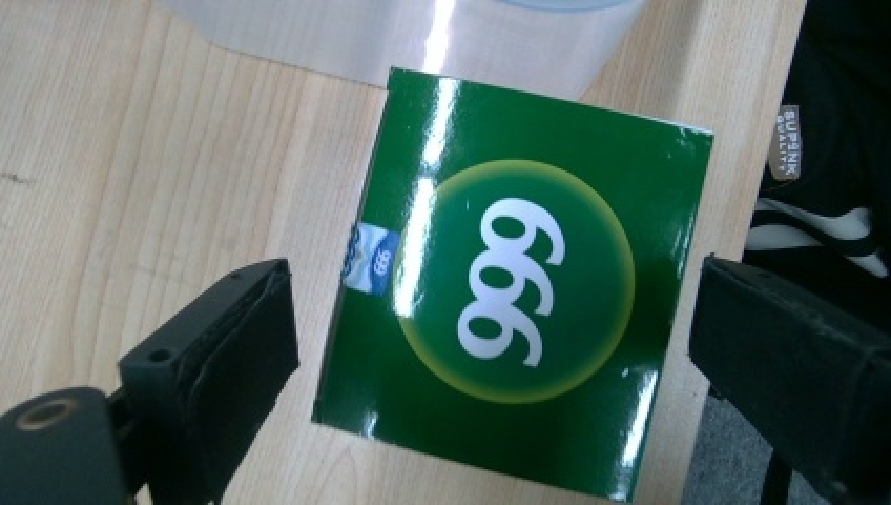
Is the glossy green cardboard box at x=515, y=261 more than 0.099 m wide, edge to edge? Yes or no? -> No.
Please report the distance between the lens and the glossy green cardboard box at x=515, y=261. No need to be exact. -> 0.10 m.
